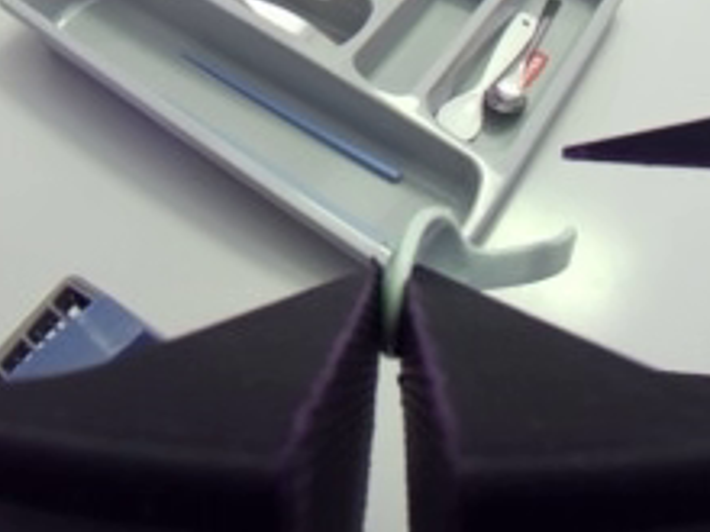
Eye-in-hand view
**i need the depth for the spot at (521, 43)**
47.3 cm

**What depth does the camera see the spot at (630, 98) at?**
45.9 cm

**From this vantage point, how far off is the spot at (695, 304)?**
39.7 cm

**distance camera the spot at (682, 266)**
40.8 cm

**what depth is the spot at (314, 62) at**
41.9 cm

